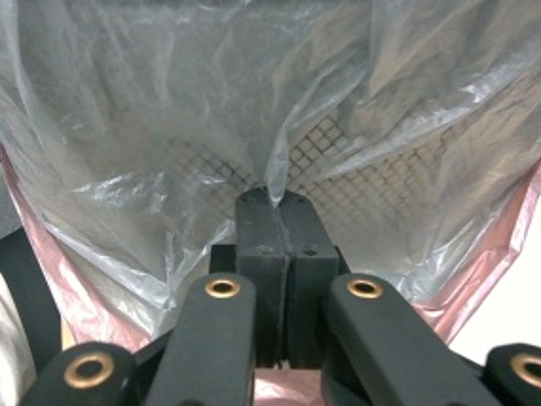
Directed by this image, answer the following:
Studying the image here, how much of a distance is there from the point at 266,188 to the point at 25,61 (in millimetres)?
65

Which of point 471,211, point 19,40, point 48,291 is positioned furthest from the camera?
point 48,291

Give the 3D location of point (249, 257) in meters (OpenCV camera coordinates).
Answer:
(-0.004, 0.011, 0.081)

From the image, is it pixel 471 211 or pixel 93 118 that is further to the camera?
pixel 471 211

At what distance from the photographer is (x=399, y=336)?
0.206ft

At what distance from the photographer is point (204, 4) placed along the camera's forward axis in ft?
0.261

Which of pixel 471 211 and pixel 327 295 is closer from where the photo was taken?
pixel 327 295

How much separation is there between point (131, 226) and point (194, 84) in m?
0.063

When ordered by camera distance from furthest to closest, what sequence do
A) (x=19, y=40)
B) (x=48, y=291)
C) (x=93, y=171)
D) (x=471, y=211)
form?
(x=48, y=291) > (x=471, y=211) > (x=93, y=171) > (x=19, y=40)

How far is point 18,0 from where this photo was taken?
7.7 cm

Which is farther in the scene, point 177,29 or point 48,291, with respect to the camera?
point 48,291

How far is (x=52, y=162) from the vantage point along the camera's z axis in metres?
0.106

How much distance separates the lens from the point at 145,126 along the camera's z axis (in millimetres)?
97

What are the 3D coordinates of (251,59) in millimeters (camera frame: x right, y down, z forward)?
(-4, -30, 86)

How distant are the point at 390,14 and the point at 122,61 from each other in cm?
5.6

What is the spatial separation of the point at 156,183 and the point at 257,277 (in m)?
0.051

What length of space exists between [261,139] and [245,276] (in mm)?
35

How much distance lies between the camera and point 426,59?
92 mm

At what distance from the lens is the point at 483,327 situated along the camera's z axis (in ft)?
1.031

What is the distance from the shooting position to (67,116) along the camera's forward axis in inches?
3.61

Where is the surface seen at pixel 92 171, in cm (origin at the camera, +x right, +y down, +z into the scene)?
(-5.0, -0.9, 11.1)

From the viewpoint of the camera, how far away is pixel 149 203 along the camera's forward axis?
12.4 cm

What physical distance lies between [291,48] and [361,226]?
0.078m
